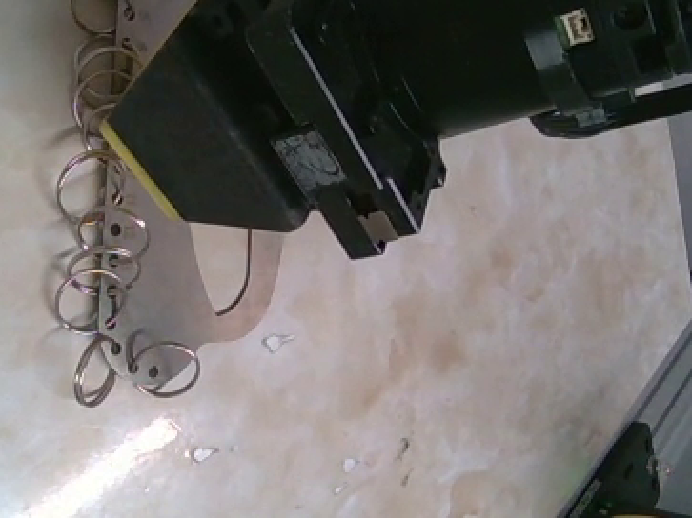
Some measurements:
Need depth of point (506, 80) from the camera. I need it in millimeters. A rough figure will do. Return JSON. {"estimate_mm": 159}
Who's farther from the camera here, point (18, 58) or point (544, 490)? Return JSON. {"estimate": "point (544, 490)"}
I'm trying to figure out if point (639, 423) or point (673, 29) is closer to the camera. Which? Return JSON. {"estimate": "point (673, 29)"}
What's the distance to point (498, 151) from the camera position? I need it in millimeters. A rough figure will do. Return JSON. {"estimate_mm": 419}
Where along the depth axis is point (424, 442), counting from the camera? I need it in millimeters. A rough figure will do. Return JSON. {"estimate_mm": 370}
